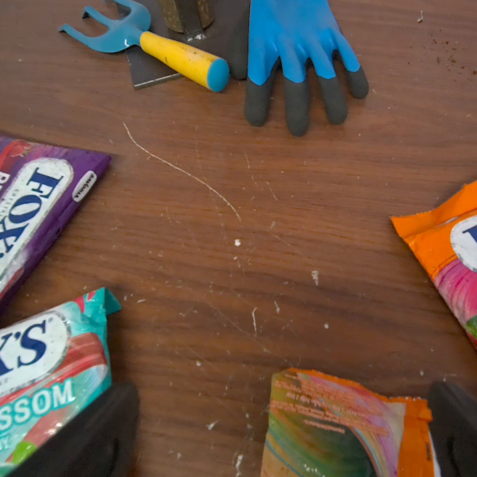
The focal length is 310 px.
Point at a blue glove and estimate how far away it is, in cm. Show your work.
Position in the image: (297, 38)
Opposite edges: (229, 54), (335, 19)
Span in pixels = sqrt((335 - 229)^2 + (54 - 19)^2) = 112 px
Physical span ≈ 11.0 cm
Depth = focal length * physical span / span in pixels = 310 * 11.0 / 112 = 30.4 cm
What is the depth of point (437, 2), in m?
0.359
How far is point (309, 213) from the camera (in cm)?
23.4
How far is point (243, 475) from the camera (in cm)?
16.2
